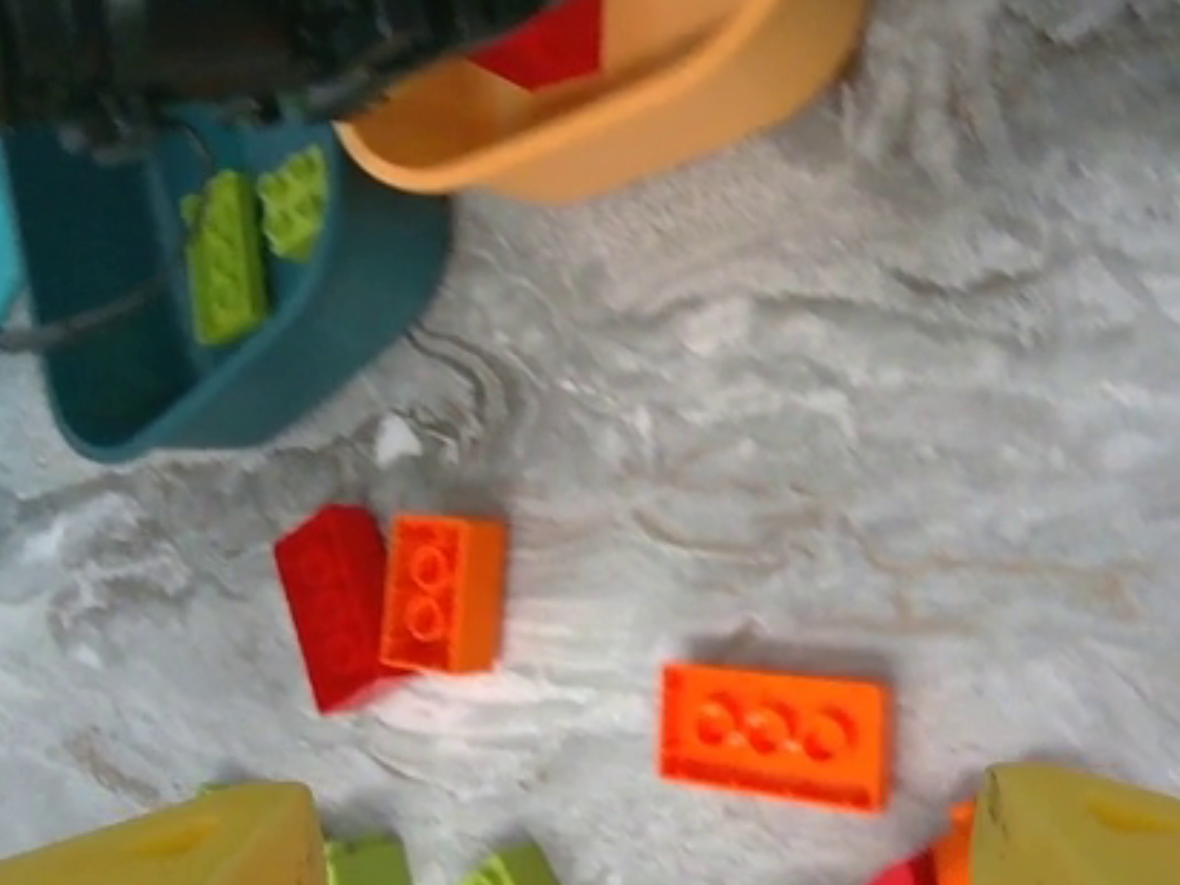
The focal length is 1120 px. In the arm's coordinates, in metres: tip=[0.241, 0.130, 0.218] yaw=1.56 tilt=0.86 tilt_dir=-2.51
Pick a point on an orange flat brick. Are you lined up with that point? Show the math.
Orange flat brick: at (777, 734)
Spot straight below the gripper: (1144, 696)
Error right in the image ~ -0.089 m
Error up in the image ~ -0.010 m
Image right, in the arm's axes = (cos(yaw), sin(yaw)) = (cos(1.56), sin(1.56)) = (0.011, 1.000)
Image up, in the arm's axes = (-sin(yaw), cos(yaw)) = (-1.000, 0.011)
Move = error right * image right + error up * image up = -0.089 * (0.011, 1.000) + (-0.010) * (-1.000, 0.011) = (0.009, -0.089) m
Goal = tip + move = (0.241, 0.130) + (0.009, -0.089) = (0.250, 0.041) m
Distance to move = sqrt(0.009**2 + (-0.089)**2) = 0.089 m
Lined up (within 0.02 m)? 0.089 >= 0.02, so no
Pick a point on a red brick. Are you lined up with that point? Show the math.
Red brick: at (327, 602)
Spot straight below the gripper: (1144, 696)
Error right in the image ~ -0.247 m
Error up in the image ~ 0.029 m
Image right, in the arm's axes = (cos(yaw), sin(yaw)) = (cos(1.56), sin(1.56)) = (0.011, 1.000)
Image up, in the arm's axes = (-sin(yaw), cos(yaw)) = (-1.000, 0.011)
Move = error right * image right + error up * image up = -0.247 * (0.011, 1.000) + 0.029 * (-1.000, 0.011) = (-0.032, -0.247) m
Goal = tip + move = (0.241, 0.130) + (-0.032, -0.247) = (0.209, -0.117) m
Distance to move = sqrt((-0.032)**2 + (-0.247)**2) = 0.249 m
Lined up (within 0.02 m)? 0.249 >= 0.02, so no
